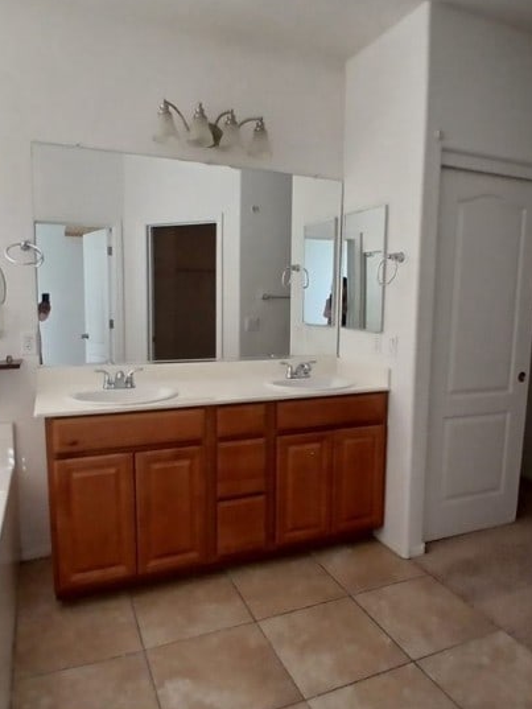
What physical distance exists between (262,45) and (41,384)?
83.8 inches

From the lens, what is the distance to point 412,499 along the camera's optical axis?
2640mm

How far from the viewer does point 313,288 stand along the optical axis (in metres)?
3.14

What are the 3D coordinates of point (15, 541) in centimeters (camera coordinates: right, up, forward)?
(-114, -86, 239)

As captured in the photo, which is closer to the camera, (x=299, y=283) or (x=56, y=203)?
(x=56, y=203)

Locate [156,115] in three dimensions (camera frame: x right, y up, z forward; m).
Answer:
(-0.56, 1.22, 2.70)

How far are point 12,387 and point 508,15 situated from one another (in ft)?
9.82

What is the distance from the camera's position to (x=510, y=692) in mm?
1754

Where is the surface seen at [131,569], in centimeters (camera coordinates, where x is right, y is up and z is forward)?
(-60, -96, 232)

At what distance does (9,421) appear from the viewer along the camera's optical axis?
2.57 meters

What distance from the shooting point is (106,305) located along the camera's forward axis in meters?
2.72

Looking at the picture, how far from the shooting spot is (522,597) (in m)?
2.32

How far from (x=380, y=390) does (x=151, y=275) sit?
1364 mm

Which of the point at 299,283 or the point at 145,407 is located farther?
the point at 299,283

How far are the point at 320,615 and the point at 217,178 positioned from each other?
2.24 meters

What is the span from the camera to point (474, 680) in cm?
181

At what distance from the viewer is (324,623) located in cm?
213

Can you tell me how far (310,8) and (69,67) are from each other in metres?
1.18

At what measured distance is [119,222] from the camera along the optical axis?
270cm

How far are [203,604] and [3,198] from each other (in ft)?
6.83

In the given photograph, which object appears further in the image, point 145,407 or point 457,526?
point 457,526
